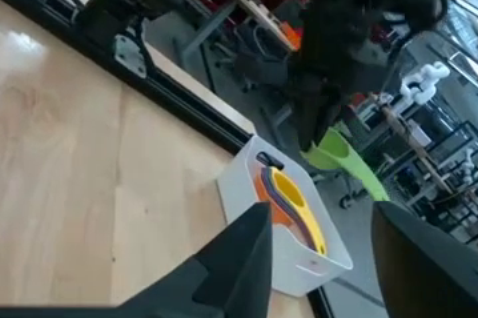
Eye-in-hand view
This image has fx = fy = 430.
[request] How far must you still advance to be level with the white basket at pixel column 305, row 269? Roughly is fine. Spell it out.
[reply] thirty-two centimetres
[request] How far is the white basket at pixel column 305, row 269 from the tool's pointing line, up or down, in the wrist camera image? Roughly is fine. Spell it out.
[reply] twenty-five centimetres down
